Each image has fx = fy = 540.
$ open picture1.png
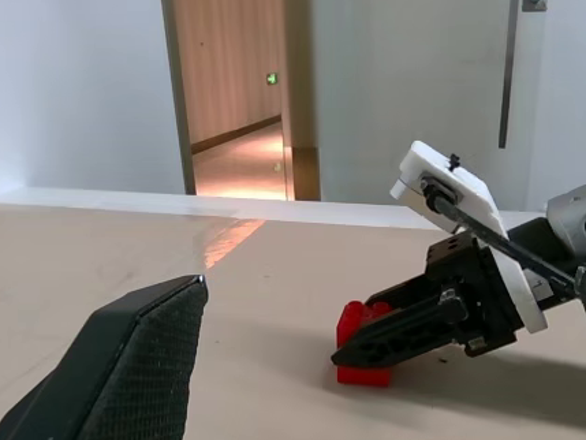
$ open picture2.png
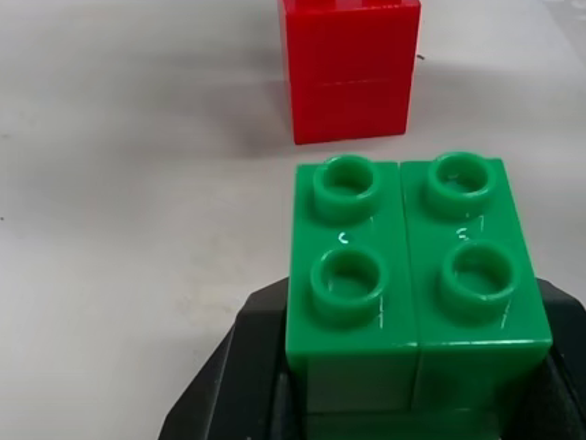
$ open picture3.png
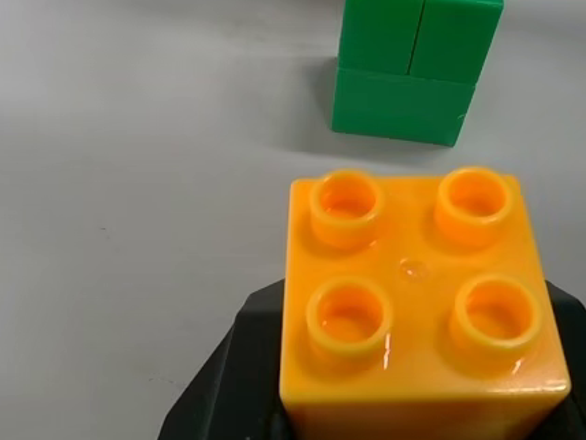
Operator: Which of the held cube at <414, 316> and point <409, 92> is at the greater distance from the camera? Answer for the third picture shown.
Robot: point <409, 92>
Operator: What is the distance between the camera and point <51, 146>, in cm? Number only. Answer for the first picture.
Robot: 88.0
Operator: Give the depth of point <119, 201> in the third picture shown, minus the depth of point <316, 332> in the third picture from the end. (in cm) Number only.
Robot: -24.3
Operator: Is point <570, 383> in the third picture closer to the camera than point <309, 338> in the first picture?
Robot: Yep
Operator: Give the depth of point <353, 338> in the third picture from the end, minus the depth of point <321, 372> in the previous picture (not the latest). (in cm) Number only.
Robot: 21.8
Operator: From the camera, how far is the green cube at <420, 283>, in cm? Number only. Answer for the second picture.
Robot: 7.0
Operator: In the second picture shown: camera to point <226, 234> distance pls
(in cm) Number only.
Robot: 12.6
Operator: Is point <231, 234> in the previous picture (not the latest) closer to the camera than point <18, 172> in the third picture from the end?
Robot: Yep
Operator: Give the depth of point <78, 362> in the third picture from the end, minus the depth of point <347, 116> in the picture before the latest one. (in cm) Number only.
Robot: -7.2
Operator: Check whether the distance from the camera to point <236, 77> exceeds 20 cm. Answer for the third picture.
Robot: Nope
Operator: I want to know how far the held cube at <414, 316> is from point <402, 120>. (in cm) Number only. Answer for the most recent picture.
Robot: 7.1
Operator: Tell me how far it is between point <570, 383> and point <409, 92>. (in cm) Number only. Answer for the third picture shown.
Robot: 7.7
